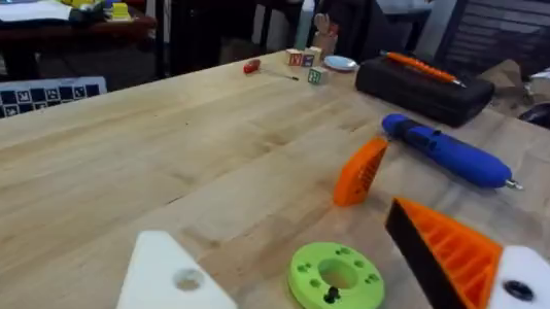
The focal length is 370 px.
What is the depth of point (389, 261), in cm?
40.7
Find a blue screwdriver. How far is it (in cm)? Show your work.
Position in the image: (468, 161)
Endpoints: (446, 166), (459, 141)
Apparent size = √((459 − 446)² + (166 − 141)²) = 28 px
Physical size ≈ 4.2 cm
Depth = focal length × physical size / apparent size = 370 × 4.2 / 28 = 55.5 cm
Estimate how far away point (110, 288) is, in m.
0.340
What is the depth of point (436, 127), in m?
0.708
